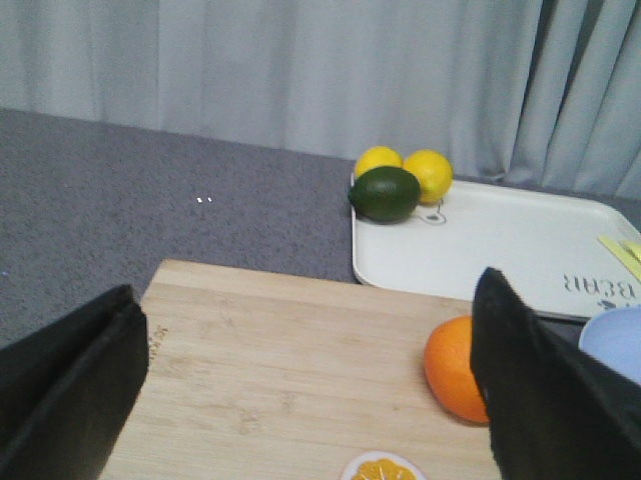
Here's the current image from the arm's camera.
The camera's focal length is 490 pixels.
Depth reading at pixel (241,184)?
24.8 inches.

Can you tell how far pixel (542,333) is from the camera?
3.3 inches.

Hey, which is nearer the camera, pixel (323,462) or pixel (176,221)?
Pixel (323,462).

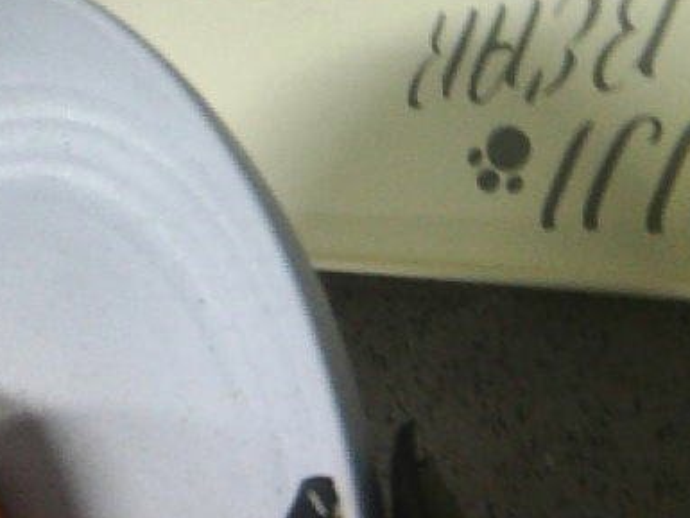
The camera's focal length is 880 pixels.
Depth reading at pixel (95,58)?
5.9 inches.

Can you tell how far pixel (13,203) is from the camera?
7.0 inches.

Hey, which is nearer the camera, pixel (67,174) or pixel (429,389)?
Pixel (67,174).

